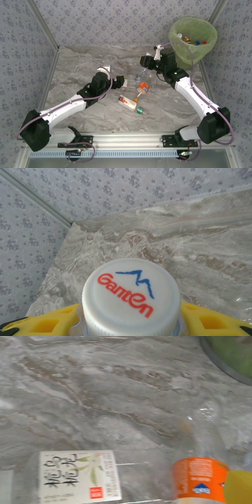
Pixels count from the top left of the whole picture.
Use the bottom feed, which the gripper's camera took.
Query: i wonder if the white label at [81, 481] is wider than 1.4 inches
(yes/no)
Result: yes
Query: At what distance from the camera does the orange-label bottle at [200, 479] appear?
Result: about 10.1 inches
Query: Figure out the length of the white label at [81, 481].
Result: about 3.2 inches
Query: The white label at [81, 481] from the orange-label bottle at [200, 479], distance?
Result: about 5.3 inches
